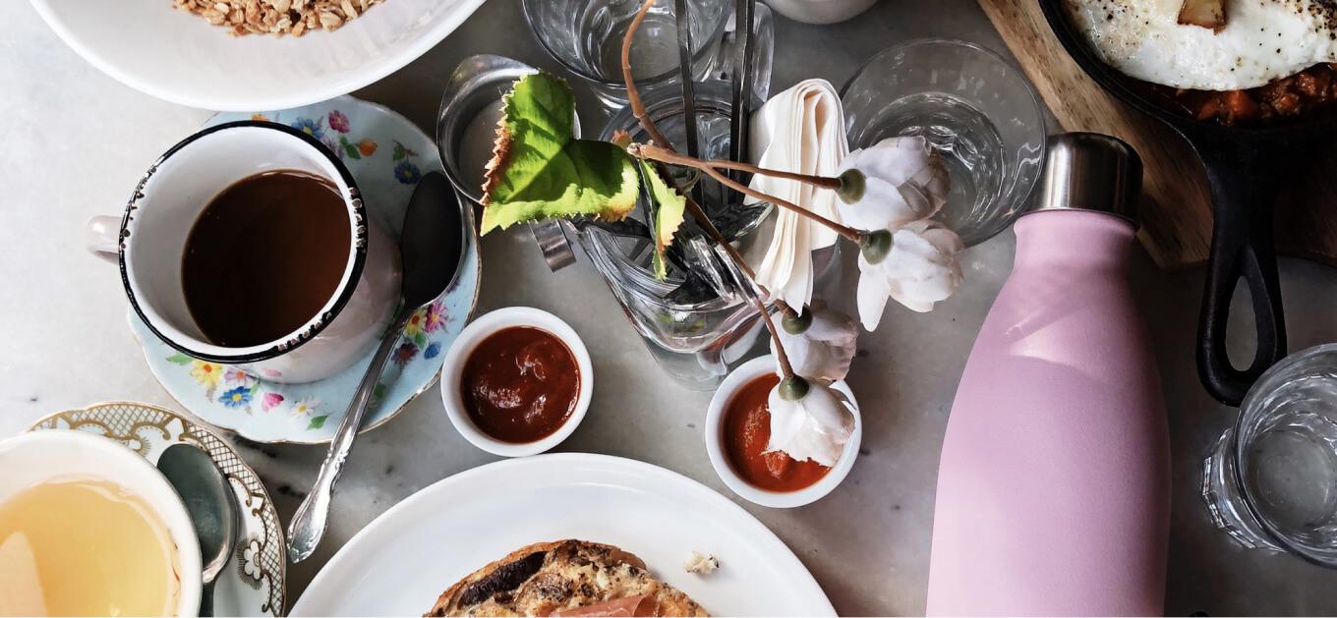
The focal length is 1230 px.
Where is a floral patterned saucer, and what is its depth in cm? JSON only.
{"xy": [426, 334], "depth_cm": 49.1}
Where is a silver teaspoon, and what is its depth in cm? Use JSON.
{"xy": [419, 290], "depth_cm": 48.8}
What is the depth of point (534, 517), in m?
0.495
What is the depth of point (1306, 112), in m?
0.444
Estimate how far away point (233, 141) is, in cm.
45.3
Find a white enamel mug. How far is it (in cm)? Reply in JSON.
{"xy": [177, 216], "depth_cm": 46.3}
